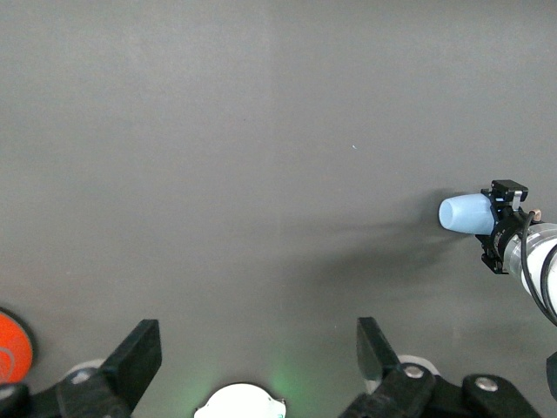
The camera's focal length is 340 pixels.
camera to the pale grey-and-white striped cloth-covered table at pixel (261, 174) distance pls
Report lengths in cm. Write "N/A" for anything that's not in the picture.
N/A
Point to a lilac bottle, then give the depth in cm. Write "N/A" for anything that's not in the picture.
N/A
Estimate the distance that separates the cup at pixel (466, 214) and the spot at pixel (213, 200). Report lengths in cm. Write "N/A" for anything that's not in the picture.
42.4
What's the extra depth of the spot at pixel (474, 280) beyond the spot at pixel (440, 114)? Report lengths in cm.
9.1
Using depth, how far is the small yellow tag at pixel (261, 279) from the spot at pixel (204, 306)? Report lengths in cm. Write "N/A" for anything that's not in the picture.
N/A
